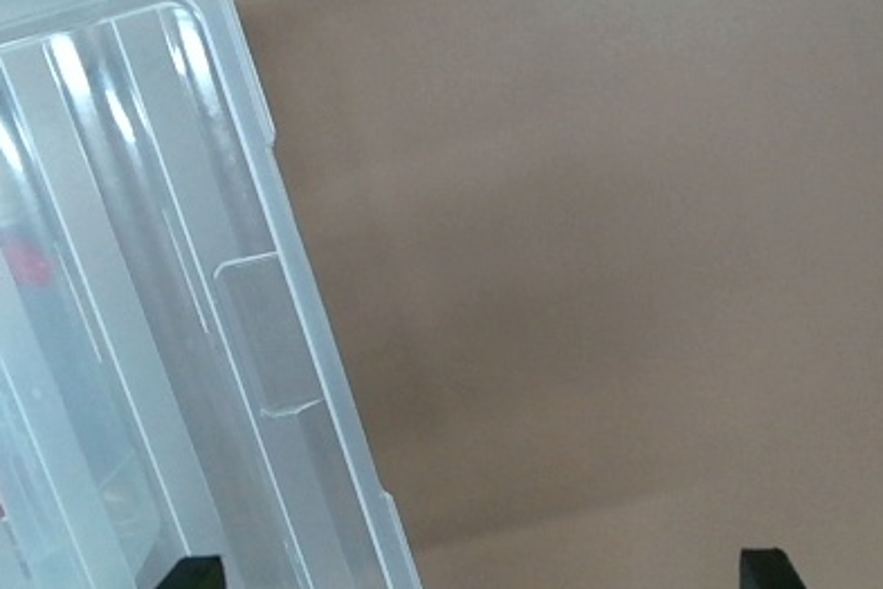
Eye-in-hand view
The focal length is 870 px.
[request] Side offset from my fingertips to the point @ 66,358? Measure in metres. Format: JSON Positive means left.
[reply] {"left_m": 0.261}
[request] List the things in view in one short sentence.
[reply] A translucent plastic container with a blurry red thing showing in it, a brown surface and two dark gripper tips are in view.
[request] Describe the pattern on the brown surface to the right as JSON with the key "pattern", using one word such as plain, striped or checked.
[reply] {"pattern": "plain"}
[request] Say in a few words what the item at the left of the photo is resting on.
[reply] on a brown surface
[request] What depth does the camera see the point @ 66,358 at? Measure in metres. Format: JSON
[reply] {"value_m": 0.498}
